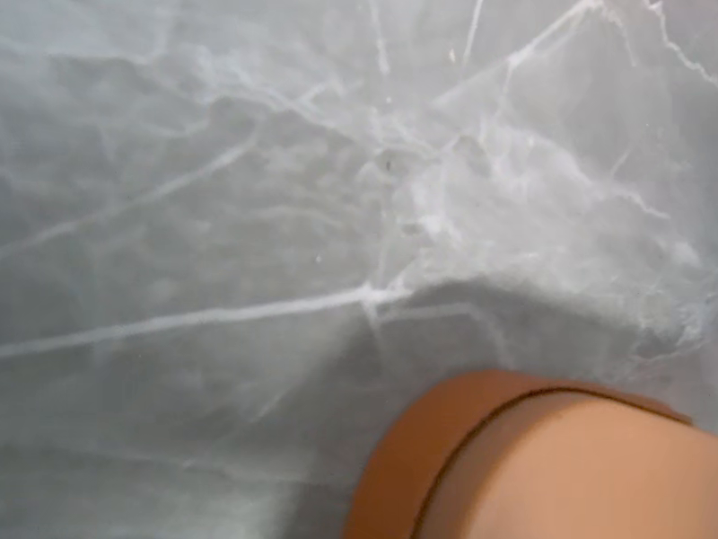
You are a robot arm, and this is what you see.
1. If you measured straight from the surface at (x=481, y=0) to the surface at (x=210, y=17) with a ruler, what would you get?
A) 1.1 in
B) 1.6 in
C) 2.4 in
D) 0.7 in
B
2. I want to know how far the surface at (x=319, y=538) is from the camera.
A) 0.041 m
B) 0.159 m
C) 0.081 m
C
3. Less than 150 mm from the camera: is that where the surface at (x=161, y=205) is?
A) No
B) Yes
B
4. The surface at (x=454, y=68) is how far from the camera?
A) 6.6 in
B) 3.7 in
B
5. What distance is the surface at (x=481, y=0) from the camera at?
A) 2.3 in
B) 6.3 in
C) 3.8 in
C
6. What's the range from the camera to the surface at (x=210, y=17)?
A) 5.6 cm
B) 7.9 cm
B
